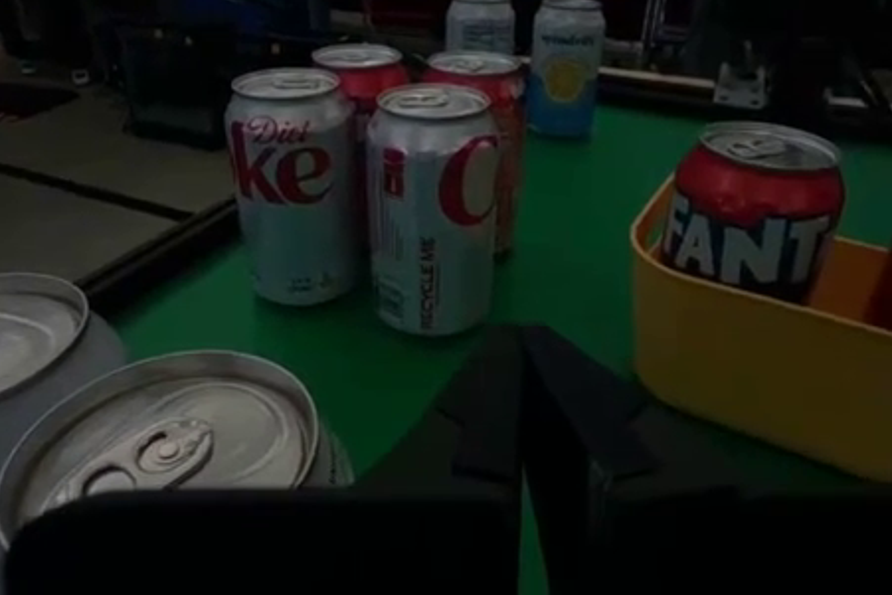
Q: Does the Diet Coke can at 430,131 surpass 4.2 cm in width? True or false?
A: True.
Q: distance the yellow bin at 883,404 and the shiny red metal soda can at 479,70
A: Approximately 25 cm.
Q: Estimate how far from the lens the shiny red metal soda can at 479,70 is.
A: Approximately 36 cm.
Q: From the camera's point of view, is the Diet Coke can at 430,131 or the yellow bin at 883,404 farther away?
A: The Diet Coke can.
